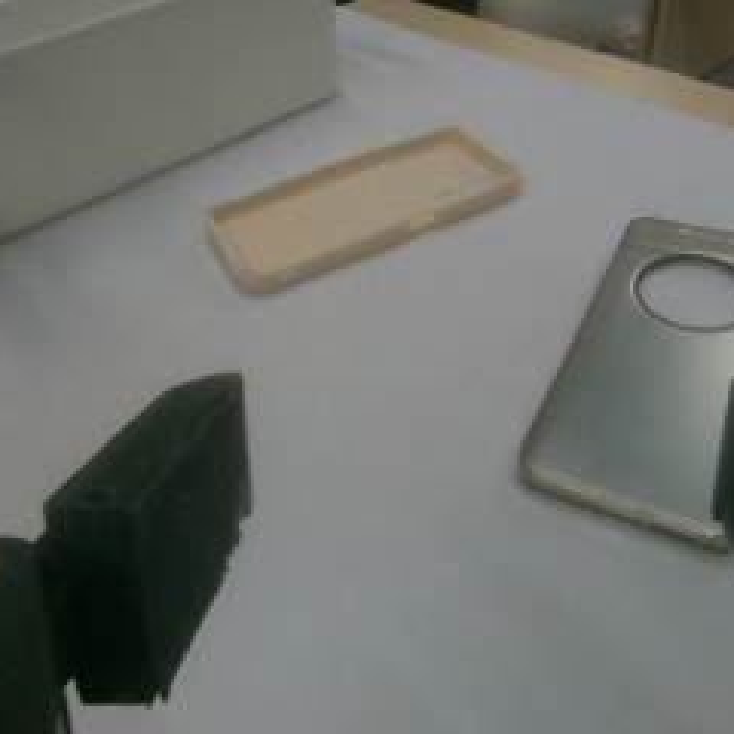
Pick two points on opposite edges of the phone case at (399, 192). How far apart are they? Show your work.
True size ~ 17.0 cm
Opposite edges: (221, 256), (500, 156)
Size in pixels = sqrt((500 - 221)**2 + (256 - 156)**2) = 296 px
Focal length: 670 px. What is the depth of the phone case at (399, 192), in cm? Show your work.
Distance = focal length * true size / size in pixels = 670 * 17.0 / 296 = 38.5 cm
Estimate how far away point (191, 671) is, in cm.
20.4
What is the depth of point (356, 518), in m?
0.24
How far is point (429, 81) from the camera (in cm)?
49.1
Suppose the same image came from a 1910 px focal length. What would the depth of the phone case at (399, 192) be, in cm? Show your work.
Distance = focal length * true size / size in pixels = 1910 * 17.0 / 296 = 109.7 cm
